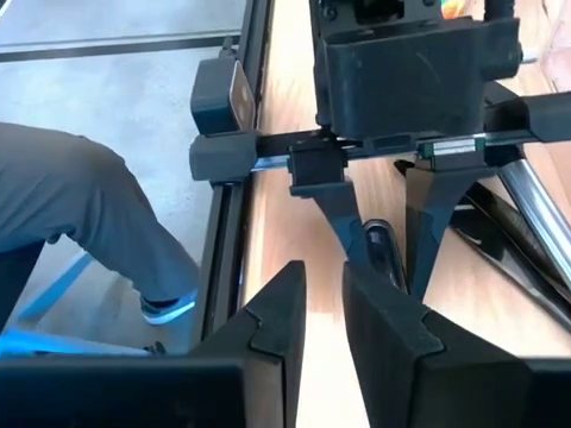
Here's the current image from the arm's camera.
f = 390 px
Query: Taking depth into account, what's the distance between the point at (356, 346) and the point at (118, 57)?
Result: Between the point at (356, 346) and the point at (118, 57), the distance is 194.8 cm.
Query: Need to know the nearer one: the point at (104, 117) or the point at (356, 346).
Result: Between the point at (104, 117) and the point at (356, 346), the one more in the foreground is the point at (356, 346).
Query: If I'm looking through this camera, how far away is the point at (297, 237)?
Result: The point at (297, 237) sits 23.5 cm from the camera.
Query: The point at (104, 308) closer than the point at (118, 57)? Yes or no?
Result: yes
